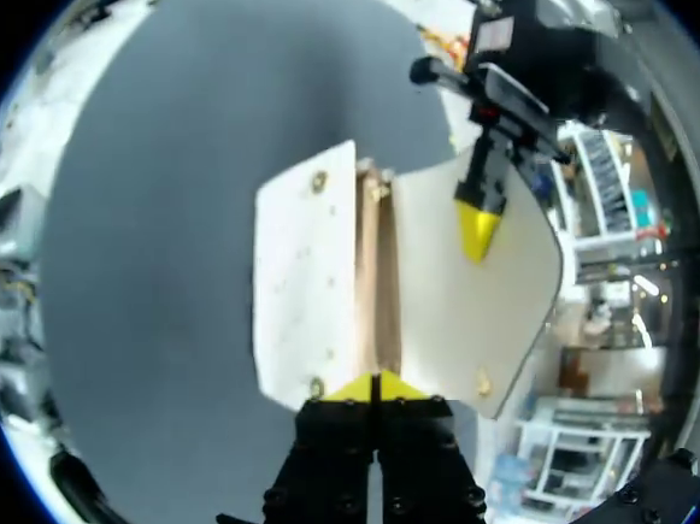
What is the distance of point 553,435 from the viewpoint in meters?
1.763

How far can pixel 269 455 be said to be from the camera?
0.218 m

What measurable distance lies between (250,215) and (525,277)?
253mm

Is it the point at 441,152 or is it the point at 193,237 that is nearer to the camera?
the point at 193,237

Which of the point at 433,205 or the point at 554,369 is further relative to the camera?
the point at 554,369

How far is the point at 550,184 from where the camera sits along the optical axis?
2173 millimetres

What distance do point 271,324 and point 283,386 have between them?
5.5cm

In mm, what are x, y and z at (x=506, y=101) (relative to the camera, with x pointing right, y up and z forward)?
(81, 89, 99)

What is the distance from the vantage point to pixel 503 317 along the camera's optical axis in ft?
0.445

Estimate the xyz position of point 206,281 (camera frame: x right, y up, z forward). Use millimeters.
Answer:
(-141, -17, 223)

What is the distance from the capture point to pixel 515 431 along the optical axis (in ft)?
7.432

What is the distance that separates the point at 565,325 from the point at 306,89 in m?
5.027

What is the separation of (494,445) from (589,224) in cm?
270.1

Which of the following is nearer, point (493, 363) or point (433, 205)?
point (493, 363)

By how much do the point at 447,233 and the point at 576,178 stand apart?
10.055ft

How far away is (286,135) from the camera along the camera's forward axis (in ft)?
0.950

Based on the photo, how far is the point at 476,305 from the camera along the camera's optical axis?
0.512 feet

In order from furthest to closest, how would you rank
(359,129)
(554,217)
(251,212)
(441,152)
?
1. (554,217)
2. (441,152)
3. (359,129)
4. (251,212)

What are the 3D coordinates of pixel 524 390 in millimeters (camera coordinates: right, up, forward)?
(2199, -1637, 2408)

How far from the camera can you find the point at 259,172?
0.266 metres

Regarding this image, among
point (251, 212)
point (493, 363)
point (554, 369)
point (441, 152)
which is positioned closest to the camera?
point (493, 363)

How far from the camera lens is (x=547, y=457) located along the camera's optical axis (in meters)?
1.857

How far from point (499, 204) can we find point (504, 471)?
336.8 cm
